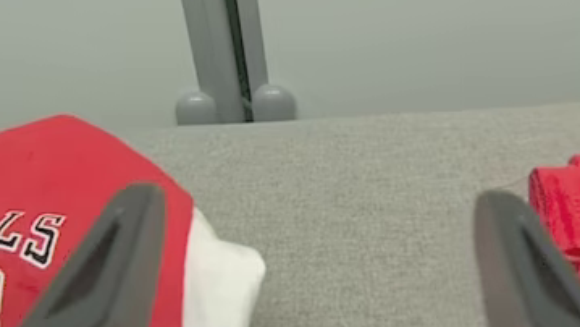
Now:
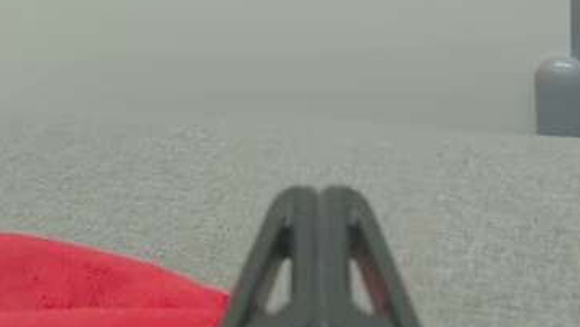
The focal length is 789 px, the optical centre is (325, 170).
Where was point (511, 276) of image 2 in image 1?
hidden
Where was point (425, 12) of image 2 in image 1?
[76, 65]
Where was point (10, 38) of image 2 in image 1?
out of view
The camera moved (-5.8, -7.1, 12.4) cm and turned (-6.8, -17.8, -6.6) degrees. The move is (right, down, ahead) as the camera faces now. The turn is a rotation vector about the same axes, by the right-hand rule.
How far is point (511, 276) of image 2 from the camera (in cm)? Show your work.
Same point in image 1: hidden, so can't triangulate
Depth by eye ~ 25.2 cm
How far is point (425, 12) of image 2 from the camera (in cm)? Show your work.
Same point in image 1: (76, 65)
Lens distortion: small
Corrected for the turn = (76, 65) rotated by (6.8, 17.8, 6.6) degrees = (344, -39)
Shift in x = 344 - 425 = -81 px
Pixels from centre = 344 - 325 = 19 px
Depth = (focal length * move right - pixels from centre * move ahead) / shift = (789 * (-5.8) - 19 * 12.4) / (-81) = (-4576.2 - 235.6) / (-81) = -4811.8 / (-81) = 59.4 cm
